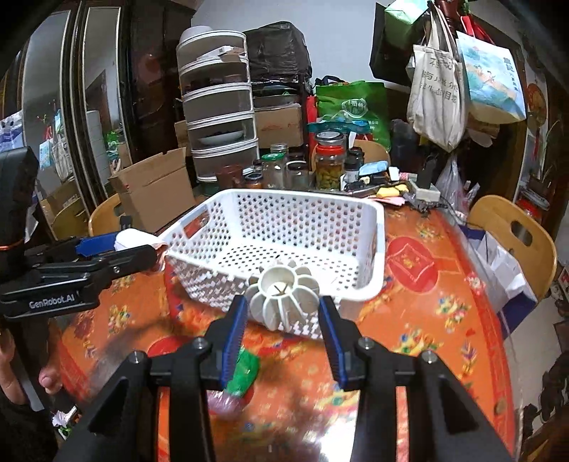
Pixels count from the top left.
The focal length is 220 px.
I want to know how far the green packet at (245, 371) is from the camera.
0.235 meters
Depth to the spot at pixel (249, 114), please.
0.617 meters
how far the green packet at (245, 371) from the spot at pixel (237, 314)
0.184 meters
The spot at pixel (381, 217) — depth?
0.283 meters
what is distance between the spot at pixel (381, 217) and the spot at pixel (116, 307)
0.507 meters
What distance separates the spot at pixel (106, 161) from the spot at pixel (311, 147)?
1.332 meters
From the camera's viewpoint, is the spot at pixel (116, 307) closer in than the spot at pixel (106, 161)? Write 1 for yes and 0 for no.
1
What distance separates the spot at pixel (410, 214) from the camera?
0.528 meters
